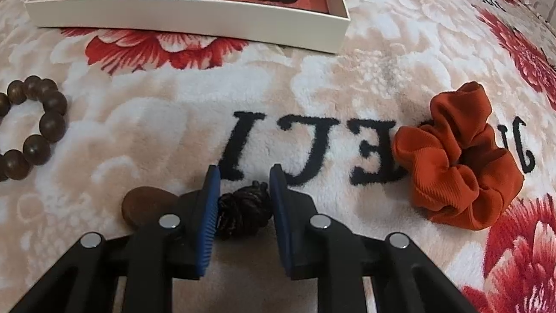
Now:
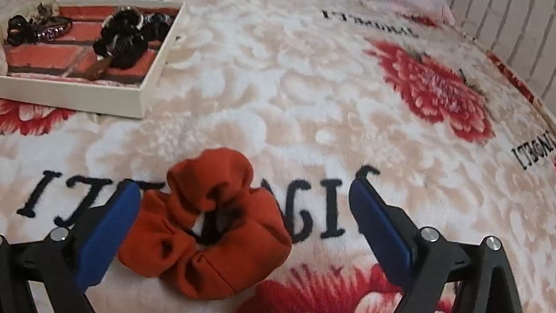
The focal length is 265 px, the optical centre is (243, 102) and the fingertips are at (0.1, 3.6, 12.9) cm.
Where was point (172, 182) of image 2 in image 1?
[442, 115]
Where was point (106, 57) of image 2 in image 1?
out of view
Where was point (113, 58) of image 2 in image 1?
out of view
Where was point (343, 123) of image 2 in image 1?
[490, 78]
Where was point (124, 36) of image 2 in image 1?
out of view
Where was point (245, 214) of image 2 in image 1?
[491, 147]
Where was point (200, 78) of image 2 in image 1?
[372, 19]
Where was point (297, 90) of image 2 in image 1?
[452, 43]
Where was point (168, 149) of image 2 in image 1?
[379, 87]
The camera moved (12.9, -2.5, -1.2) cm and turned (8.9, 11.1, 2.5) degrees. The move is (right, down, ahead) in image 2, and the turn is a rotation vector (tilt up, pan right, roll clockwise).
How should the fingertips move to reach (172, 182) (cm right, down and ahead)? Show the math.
In image 1: (442, 115)
Lens distortion: too large to triangulate
Depth by eye ~ 14.4 cm
Right of the camera ~ -4.1 cm
Down from the camera ~ 4.6 cm
Offset = (right, down, depth) - fingertips = (-4.1, 4.6, 14.4) - (0.1, 3.6, 12.9) = (-4.2, 1.0, 1.5) cm
Between the fingers? maybe
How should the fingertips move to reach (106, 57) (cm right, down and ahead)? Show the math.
In image 1: out of view, so can't triangulate
Depth by eye ~ 27.9 cm
Right of the camera ~ -16.2 cm
Down from the camera ~ -5.4 cm
Offset = (right, down, depth) - fingertips = (-16.2, -5.4, 27.9) - (0.1, 3.6, 12.9) = (-16.3, -9.0, 15.0) cm
Between the fingers? no
